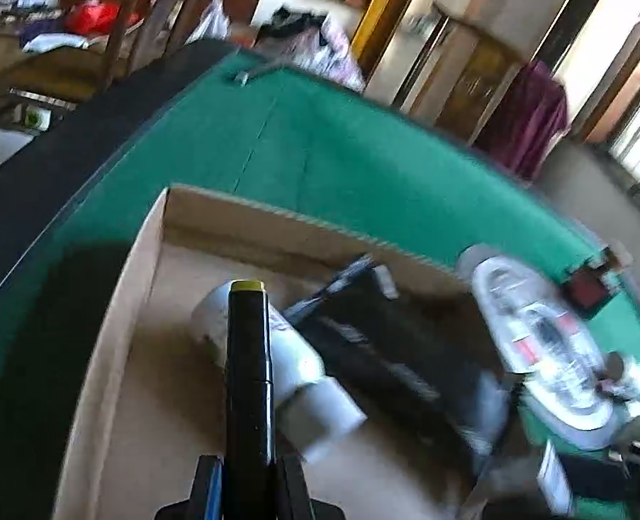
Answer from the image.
Can you see the open cardboard box? Answer yes or no. -> yes
is there a black marker pen here
Answer yes or no. -> yes
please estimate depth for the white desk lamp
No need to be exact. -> This image doesn't seem to have a white desk lamp in it.
Compute the depth of the spot at pixel 88,52 in camera coordinates. No need to be exact. -> 113cm
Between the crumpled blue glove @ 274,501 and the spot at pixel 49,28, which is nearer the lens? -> I don't see any crumpled blue glove in this image.
